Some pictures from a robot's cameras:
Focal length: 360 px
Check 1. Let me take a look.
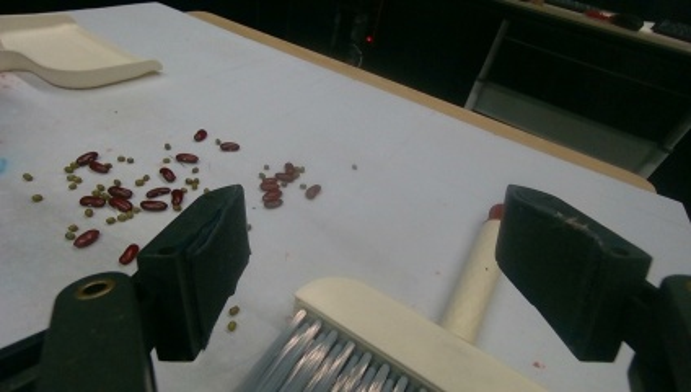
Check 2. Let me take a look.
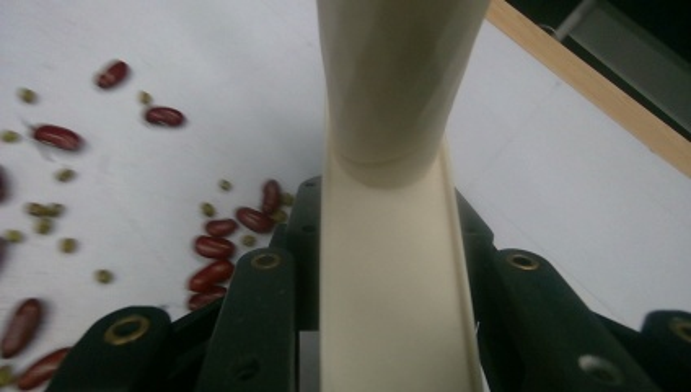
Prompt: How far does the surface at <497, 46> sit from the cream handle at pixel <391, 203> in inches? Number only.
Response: 9.2

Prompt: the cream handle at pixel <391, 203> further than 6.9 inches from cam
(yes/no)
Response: No

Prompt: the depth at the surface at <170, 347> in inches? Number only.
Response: 2.4

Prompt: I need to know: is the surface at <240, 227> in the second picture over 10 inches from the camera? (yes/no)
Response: No

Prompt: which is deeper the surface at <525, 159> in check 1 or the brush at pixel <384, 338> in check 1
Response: surface at <525, 159> in check 1

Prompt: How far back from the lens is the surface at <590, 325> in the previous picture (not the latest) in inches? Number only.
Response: 2.7

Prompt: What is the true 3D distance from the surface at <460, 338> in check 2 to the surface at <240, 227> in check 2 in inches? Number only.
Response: 3.8

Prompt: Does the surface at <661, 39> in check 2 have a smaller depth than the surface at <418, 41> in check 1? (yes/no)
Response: Yes

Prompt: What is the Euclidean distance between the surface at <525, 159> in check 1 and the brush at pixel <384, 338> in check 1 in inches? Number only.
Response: 12.0

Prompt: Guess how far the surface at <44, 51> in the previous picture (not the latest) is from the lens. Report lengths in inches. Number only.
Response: 15.0

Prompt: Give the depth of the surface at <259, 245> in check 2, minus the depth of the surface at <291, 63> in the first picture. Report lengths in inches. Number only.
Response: -14.2

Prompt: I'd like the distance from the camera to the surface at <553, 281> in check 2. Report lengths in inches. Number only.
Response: 2.6

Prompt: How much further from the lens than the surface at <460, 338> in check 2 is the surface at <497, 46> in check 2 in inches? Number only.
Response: 7.7

